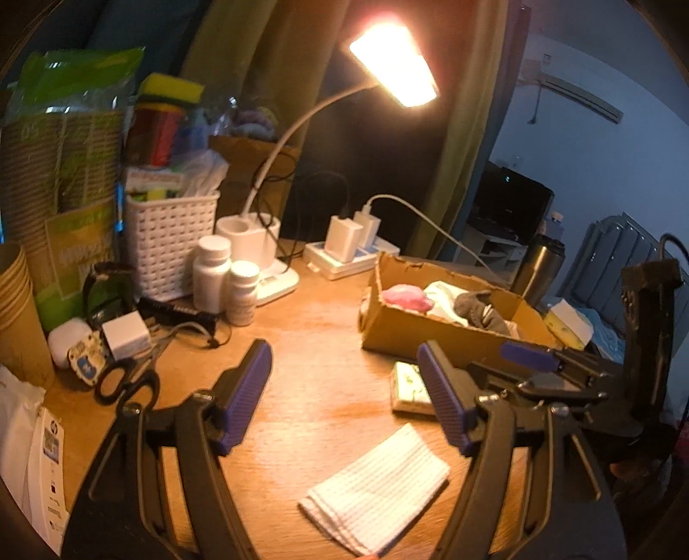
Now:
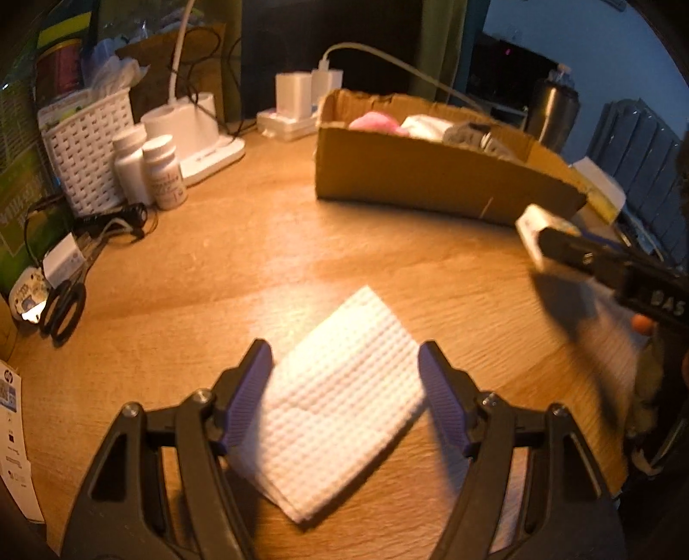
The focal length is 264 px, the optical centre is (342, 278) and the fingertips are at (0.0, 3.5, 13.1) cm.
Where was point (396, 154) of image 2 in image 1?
[424, 328]
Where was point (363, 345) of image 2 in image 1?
[406, 458]
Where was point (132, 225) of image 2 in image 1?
[207, 332]
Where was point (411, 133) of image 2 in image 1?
[433, 301]
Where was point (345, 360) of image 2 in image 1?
[396, 466]
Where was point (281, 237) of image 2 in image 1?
[340, 378]
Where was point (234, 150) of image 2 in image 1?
[291, 282]
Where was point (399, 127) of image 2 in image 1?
[425, 294]
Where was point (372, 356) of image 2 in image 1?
[411, 464]
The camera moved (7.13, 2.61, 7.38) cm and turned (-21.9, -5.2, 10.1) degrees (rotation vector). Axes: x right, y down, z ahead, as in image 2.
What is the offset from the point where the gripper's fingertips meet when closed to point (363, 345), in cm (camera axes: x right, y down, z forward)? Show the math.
Match in image 1: (406, 458)
Lens distortion: too large to triangulate
Depth ≈ 11.9 cm
Right of the camera = (x - centre x) * depth / focal length = (363 - 342) * 11.9 / 264 = 0.9 cm
Down from the camera = (y - centre y) * depth / focal length = (345 - 278) * 11.9 / 264 = 3.0 cm
Offset = (right, down, depth) - fingertips = (0.9, 3.0, 11.9) - (0.0, 3.5, 13.1) = (0.9, -0.5, -1.2) cm
Between the fingers? yes
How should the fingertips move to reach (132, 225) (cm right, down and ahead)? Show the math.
Match in image 1: (207, 332)
Lens distortion: too large to triangulate
Depth ≈ 16.4 cm
Right of the camera ≈ -17.4 cm
Down from the camera ≈ -4.3 cm
Offset = (right, down, depth) - fingertips = (-17.4, -4.3, 16.4) - (0.0, 3.5, 13.1) = (-17.4, -7.8, 3.3) cm
Between the fingers? no
